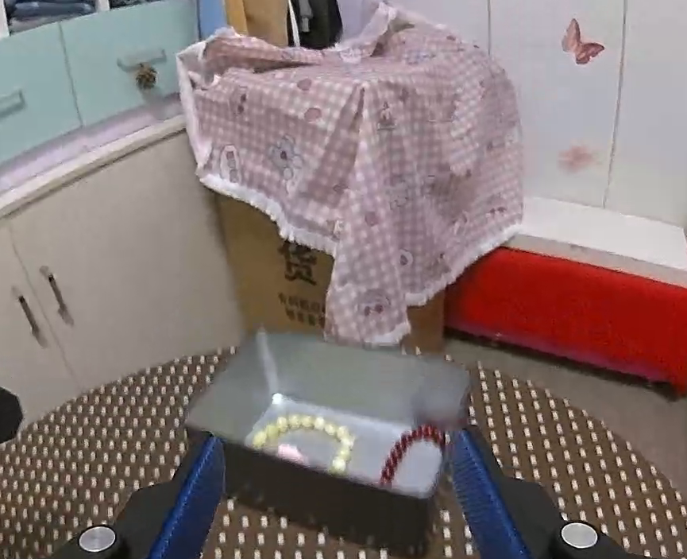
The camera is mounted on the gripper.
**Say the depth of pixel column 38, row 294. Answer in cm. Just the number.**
79.0

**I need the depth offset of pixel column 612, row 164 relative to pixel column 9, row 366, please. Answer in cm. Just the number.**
56.1

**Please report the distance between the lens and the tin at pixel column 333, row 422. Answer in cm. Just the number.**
33.0

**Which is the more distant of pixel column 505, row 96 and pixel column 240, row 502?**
pixel column 505, row 96

